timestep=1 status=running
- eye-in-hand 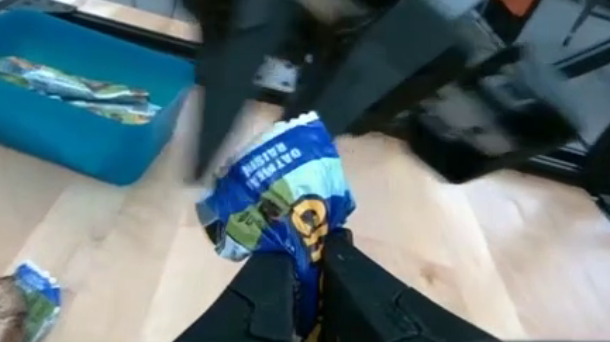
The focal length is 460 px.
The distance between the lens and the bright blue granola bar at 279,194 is 9.9 centimetres.
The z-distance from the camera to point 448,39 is 13.8 centimetres.
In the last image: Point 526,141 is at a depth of 16.5 centimetres.
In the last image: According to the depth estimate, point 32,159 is 35.0 centimetres from the camera.
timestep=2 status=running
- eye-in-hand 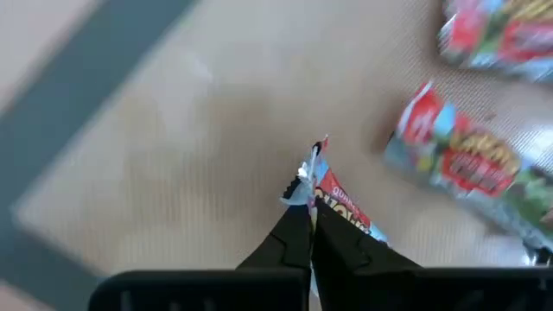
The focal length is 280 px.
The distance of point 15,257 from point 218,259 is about 8.4 centimetres.
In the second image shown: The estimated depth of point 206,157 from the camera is 12.6 centimetres.
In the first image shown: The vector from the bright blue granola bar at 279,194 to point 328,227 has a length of 1.3 centimetres.
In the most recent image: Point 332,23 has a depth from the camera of 12.8 centimetres.
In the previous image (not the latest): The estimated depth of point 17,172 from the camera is 33.4 centimetres.
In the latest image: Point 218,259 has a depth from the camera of 13.5 centimetres.
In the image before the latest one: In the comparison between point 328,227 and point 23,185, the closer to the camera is point 328,227.
